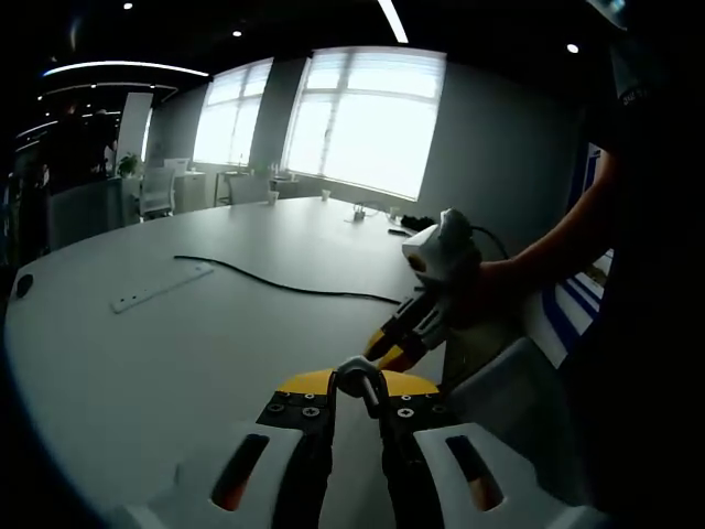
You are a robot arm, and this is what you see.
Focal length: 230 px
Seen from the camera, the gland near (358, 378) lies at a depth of 4 in.
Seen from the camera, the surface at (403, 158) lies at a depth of 85 in.
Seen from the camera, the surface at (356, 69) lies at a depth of 80 in.
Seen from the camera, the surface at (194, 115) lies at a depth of 124 in.
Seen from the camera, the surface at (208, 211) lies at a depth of 40 in.
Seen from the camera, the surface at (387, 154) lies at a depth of 87 in.
